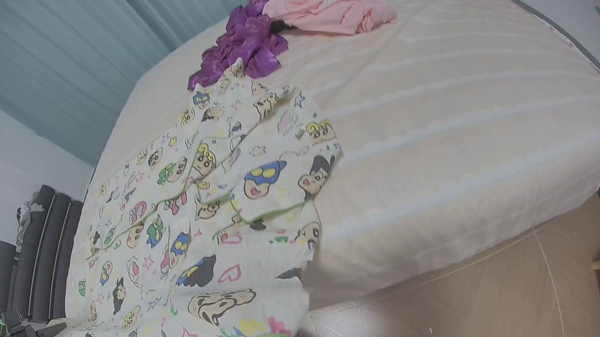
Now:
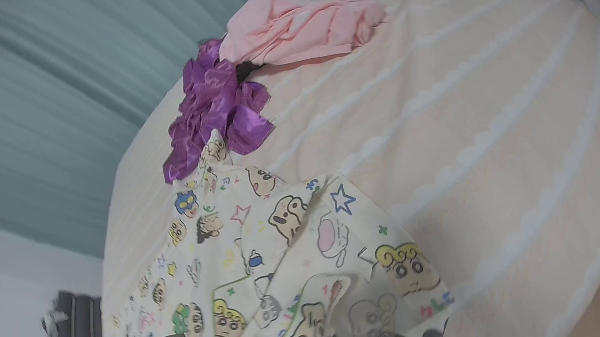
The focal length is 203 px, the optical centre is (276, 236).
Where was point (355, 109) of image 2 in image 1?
[334, 65]
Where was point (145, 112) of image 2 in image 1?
[180, 39]
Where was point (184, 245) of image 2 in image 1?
[188, 126]
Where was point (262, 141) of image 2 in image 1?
[270, 72]
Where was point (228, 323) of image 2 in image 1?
[203, 160]
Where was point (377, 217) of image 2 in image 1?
[315, 110]
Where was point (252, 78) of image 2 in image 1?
[281, 34]
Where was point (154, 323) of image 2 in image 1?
[141, 180]
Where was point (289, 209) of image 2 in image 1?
[267, 98]
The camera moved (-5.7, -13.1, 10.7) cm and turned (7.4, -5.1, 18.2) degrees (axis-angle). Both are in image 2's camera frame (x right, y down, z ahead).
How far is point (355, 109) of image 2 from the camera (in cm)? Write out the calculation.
In image 1: (334, 65)
Lens distortion: too large to triangulate
Depth by eye ≈ 20.3 cm
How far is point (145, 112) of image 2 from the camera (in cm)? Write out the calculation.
In image 1: (180, 39)
Lens distortion: too large to triangulate
Depth by eye ≈ 111.4 cm
